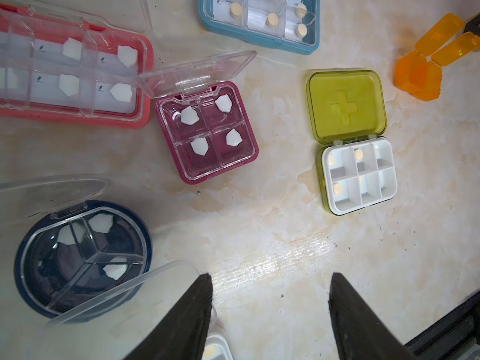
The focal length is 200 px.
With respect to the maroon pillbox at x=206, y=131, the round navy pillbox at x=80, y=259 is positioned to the left in the frame.
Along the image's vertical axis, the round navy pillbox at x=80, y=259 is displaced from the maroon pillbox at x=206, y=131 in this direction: down.
